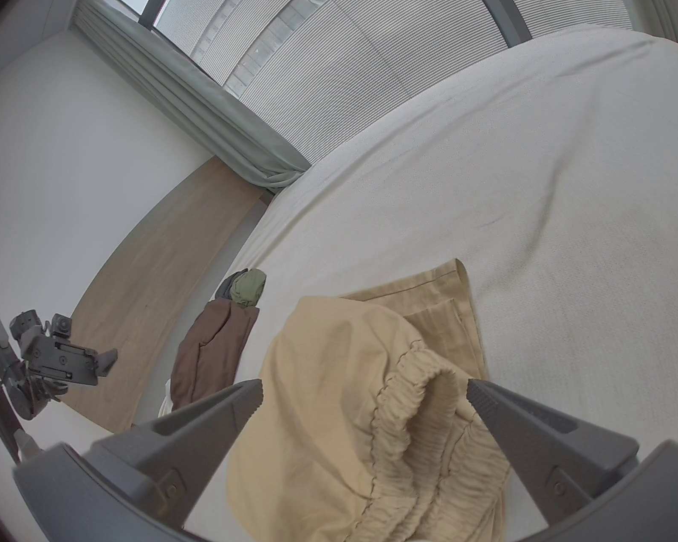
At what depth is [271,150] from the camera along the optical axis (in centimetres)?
114.3

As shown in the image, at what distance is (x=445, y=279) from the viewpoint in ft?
0.538

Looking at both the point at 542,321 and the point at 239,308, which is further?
the point at 239,308

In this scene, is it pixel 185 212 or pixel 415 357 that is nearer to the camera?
pixel 415 357

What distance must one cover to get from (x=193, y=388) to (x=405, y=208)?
22.08 inches

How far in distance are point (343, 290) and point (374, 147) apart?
47.3cm

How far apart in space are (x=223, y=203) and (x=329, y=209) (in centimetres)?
92.5

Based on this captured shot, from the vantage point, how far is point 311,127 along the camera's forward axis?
1.126 meters

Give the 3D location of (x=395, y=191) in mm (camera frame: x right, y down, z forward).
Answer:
(90, -129, 335)

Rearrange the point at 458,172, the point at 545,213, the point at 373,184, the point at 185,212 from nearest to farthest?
the point at 545,213, the point at 458,172, the point at 373,184, the point at 185,212

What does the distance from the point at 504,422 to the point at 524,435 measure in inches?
0.43

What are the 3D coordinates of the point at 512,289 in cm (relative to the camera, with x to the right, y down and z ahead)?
(12.4, 1.3, 12.9)

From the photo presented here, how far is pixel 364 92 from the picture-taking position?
0.934 meters

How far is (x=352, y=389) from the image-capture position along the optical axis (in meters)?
0.132

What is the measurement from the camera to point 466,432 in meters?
0.094

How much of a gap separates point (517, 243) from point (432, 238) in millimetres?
89

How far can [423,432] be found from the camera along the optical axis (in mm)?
98

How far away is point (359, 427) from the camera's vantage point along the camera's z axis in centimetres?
11.5

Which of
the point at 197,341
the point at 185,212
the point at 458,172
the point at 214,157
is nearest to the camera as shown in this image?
the point at 458,172

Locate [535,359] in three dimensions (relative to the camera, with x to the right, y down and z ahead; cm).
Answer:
(11.6, 5.4, 9.6)

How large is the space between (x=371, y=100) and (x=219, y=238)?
3.462 ft

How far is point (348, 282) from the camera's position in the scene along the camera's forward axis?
11.05 inches

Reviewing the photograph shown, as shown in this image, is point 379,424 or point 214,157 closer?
point 379,424
